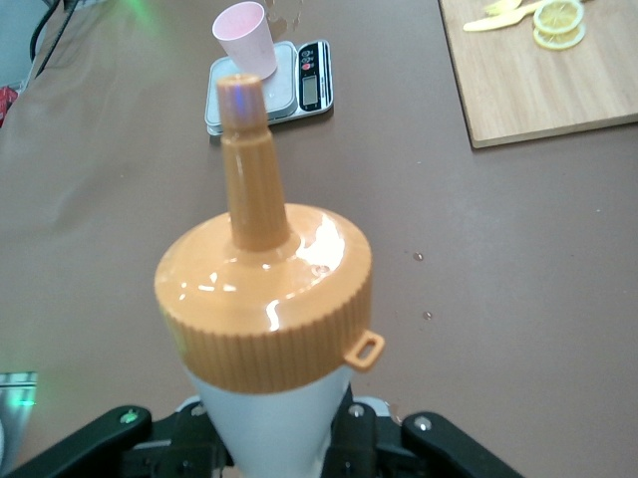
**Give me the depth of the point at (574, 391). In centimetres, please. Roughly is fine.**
Roughly 36 centimetres.

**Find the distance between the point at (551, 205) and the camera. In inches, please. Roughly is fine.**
Looks like 17 inches.

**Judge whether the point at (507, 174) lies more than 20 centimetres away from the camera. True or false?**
true

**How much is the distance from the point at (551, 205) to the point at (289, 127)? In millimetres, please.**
Just about 368 millimetres.

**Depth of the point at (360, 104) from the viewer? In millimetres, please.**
About 567 millimetres from the camera.

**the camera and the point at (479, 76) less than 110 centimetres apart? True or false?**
true

